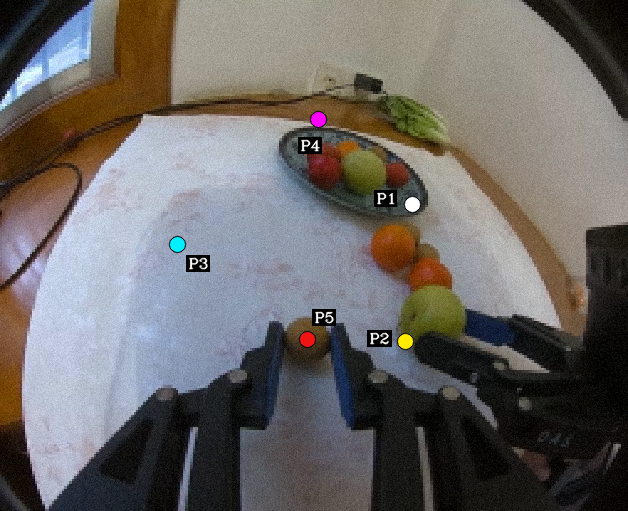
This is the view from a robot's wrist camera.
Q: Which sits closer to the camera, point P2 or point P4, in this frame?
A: Point P2
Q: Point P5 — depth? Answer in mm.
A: Approximately 111 millimeters
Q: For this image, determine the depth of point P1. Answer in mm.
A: Approximately 235 millimeters
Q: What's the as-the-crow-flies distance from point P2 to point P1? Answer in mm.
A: Approximately 160 millimeters
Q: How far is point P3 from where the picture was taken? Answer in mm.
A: Approximately 152 millimeters
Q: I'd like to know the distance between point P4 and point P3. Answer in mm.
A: Approximately 355 millimeters
